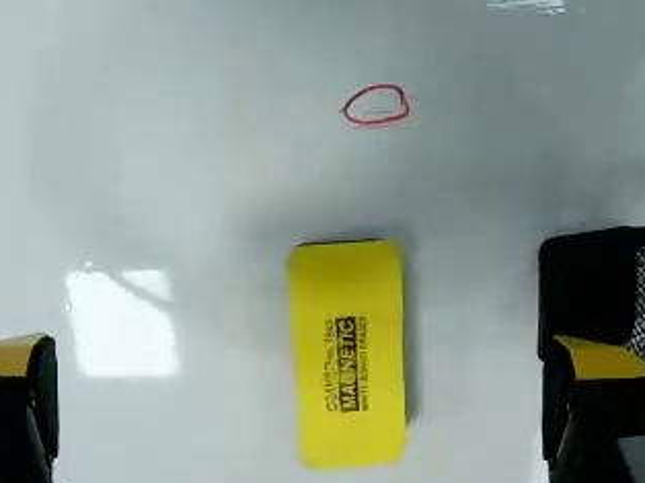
> Between the point at 134,305 and the point at 263,56, what's the distance, in meters? Use a full sentence.
The distance from the point at 134,305 to the point at 263,56 is 0.144 m.
> Find the depth of the point at 440,259. (Unit: meters) Use a full sentence.
The point at 440,259 lies at roughly 0.213 m from the camera.
> Estimate the distance from the camera to the point at 263,56. (Unit: meters) Use a full sentence.
The camera sees the point at 263,56 at a depth of 0.203 m.
> Need depth of the point at 54,144 from the camera. (Unit: meters) Use a full sentence.
The distance from the camera to the point at 54,144 comes out to 0.199 m.
> Compute the depth of the point at 93,299 in camera coordinates. (Unit: meters) Use a full sentence.
The camera sees the point at 93,299 at a depth of 0.205 m.
> Find the distance between the point at 302,243 and the camera. (Unit: meters) Use a full sentence.
Seen from the camera, the point at 302,243 lies at a depth of 0.209 m.
> What's the straight distance from the point at 93,299 over to the point at 440,259, in meters? Use a full sentence.
In the real scene, the point at 93,299 and the point at 440,259 are separated by 0.180 m, point to point.
